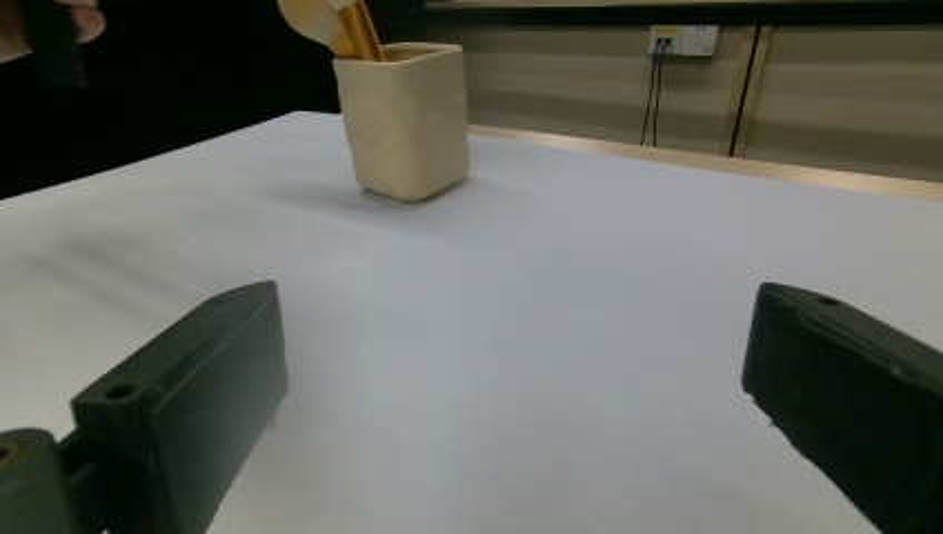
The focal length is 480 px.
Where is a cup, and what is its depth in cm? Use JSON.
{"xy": [403, 94], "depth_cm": 34.2}
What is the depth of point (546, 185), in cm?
40.6
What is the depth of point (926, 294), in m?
0.250
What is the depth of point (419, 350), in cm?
24.3
